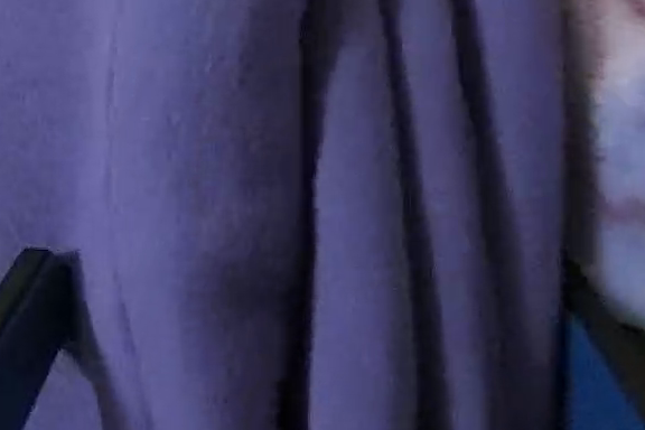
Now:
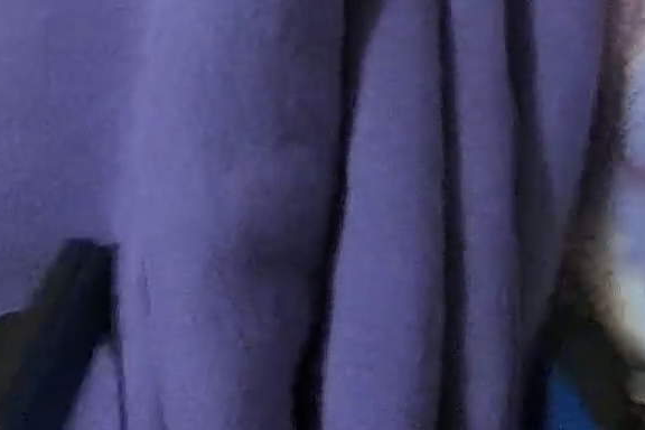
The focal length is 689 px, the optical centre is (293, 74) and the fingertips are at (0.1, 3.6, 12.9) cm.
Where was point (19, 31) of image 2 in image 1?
out of view
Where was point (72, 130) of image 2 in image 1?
[44, 166]
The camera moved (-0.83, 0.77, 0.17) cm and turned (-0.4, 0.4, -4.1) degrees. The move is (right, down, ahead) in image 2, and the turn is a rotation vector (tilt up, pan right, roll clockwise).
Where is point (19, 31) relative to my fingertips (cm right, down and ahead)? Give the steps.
Match in image 1: out of view, so can't triangulate
Estimated depth ≈ 12.0 cm
Right of the camera ≈ -5.1 cm
Down from the camera ≈ -0.8 cm
From the fingertips = (right, down, depth) − fingertips = (-5.1, -0.8, 12.0) − (0.1, 3.6, 12.9) = (-5.2, -4.4, -0.9) cm
Would closing now pinch that exact spot? no
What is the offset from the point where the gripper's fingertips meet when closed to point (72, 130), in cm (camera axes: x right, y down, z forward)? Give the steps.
Match in image 1: (44, 166)
Lens distortion: too large to triangulate
Estimated depth ≈ 11.3 cm
Right of the camera ≈ -3.8 cm
Down from the camera ≈ 1.0 cm
From the fingertips = (right, down, depth) − fingertips = (-3.8, 1.0, 11.3) − (0.1, 3.6, 12.9) = (-3.9, -2.6, -1.6) cm
Would closing now pinch that exact spot? no
